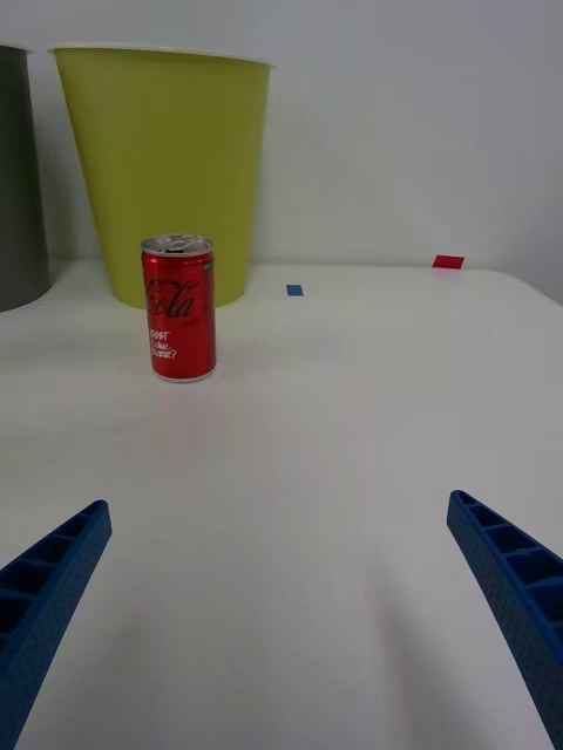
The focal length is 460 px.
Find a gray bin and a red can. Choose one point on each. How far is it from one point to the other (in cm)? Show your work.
Gray bin: at (24, 270), depth ~ 47.1 cm
Red can: at (178, 279), depth ~ 31.7 cm
Difference in the image plane ~ 19.9 cm
Depth difference = 47.1 - 31.7 = 15.4 cm
Total distance = sqrt(difference in the image plane**2 + depth difference**2) = sqrt(19.9**2 + 15.4**2) = 25.2 cm
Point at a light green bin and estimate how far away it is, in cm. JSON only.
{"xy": [147, 142], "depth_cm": 39.0}
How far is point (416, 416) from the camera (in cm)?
34.6
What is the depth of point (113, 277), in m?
0.495
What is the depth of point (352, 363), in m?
0.410
